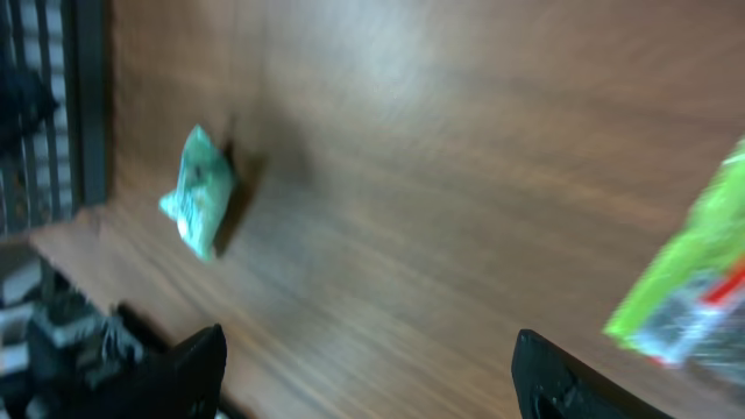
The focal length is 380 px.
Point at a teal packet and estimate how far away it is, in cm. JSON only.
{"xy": [194, 204], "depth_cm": 34.6}
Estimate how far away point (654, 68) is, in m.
0.181
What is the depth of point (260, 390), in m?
0.412
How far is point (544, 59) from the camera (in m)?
0.207
